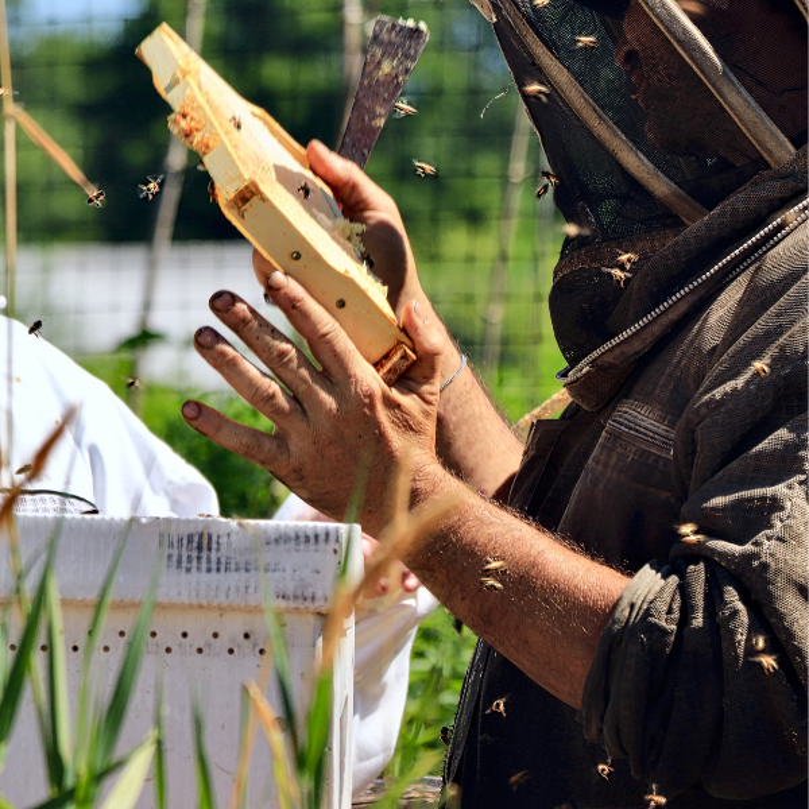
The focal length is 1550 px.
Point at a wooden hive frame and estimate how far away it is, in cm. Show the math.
Position in the image: (277, 198)
Edges: (150, 34), (406, 366)
Apparent size = sqrt((406 - 150)**2 + (366 - 34)**2) = 419 px
Physical size ~ 29.0 cm
Distance = focal length * physical size / apparent size = 1550 * 29.0 / 419 = 107.3 cm
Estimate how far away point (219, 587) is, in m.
0.899
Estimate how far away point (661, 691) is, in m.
0.967
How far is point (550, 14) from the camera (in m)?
1.261
